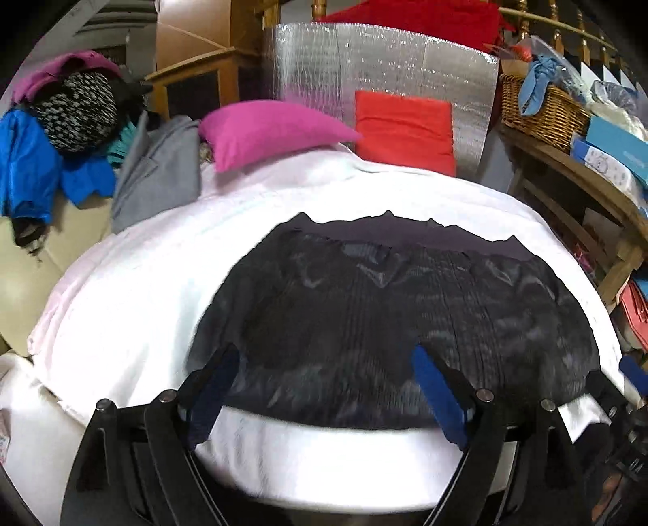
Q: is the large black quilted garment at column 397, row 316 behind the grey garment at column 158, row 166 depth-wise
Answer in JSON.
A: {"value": false}
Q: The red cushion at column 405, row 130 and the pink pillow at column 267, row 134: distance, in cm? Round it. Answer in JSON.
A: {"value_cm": 54}
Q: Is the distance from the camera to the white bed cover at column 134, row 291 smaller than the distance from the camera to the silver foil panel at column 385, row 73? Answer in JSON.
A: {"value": true}
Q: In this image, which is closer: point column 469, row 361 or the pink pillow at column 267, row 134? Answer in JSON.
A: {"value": "point column 469, row 361"}
